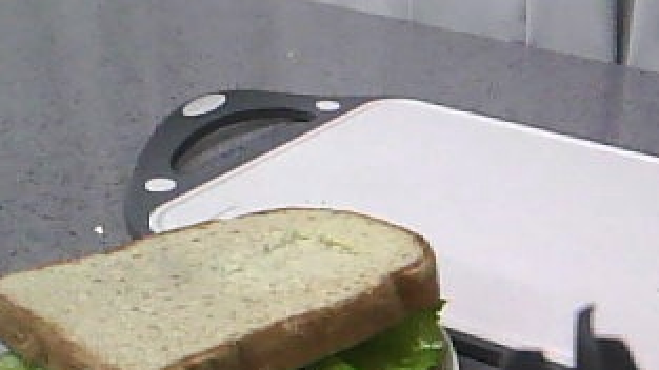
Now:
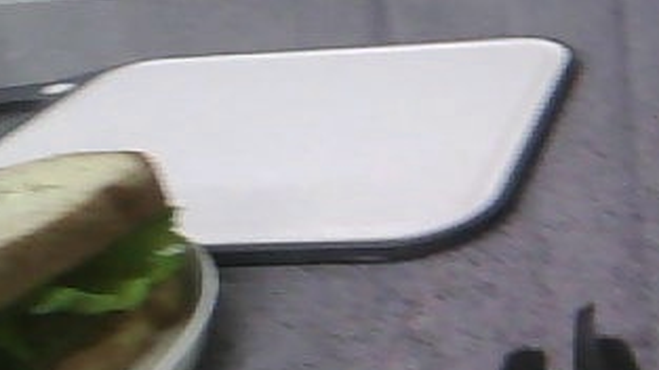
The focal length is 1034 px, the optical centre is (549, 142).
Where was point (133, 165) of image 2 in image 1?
[415, 250]
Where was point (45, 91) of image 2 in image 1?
[316, 106]
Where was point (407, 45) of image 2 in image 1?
[645, 151]
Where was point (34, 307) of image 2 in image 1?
out of view
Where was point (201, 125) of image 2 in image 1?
[449, 186]
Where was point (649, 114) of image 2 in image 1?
out of view
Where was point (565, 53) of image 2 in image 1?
out of view
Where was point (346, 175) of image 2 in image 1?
[579, 289]
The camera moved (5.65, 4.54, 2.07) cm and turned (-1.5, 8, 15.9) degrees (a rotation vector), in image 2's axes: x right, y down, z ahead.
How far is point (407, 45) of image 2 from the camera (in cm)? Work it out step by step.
Same point in image 1: (645, 151)
Lens distortion: small
Corrected for the turn = (645, 151) rotated by (1.5, -8, -15.9) degrees = (497, 118)
Parallax in x = 497 - 407 = 90 px
Pixels from centre = 497 - 549 = -52 px
Depth = (focal length · move right - pixels from centre · move ahead) / parallax = (1034 · 5.65 - (-52) · 2.07) / 90 = (5842.1 - (-107.64)) / 90 = 5949.74 / 90 = 66.1 cm
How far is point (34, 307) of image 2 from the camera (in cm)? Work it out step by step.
Same point in image 1: out of view, so can't triangulate
Depth by eye ≈ 32.3 cm
